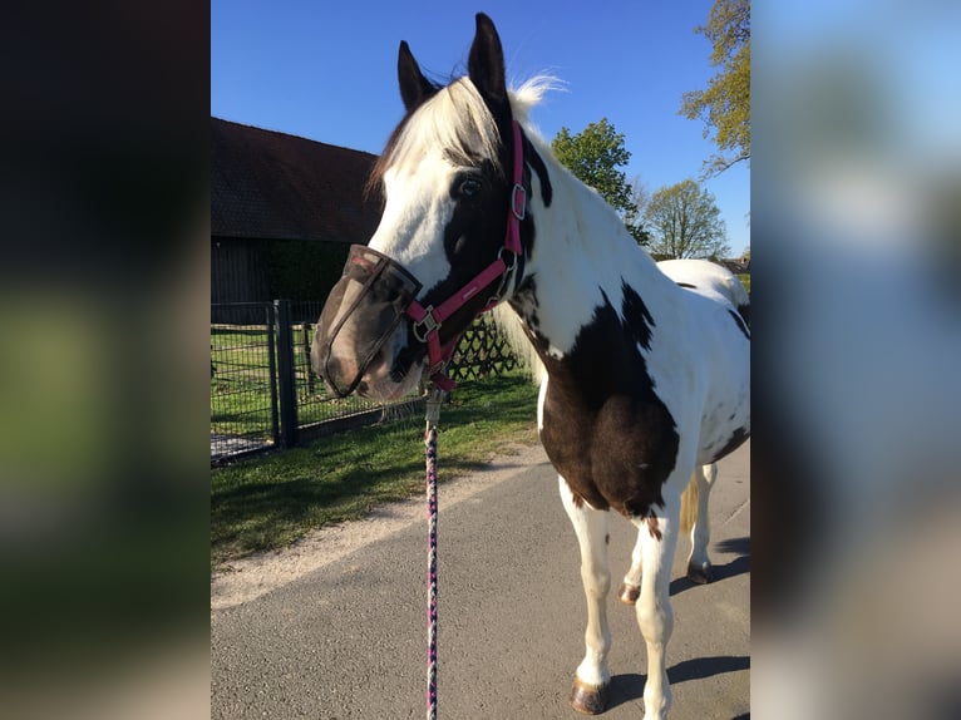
Let me know the depth of the black fly mask on nose located at (x=361, y=314).
Answer:
106.6 cm from the camera.
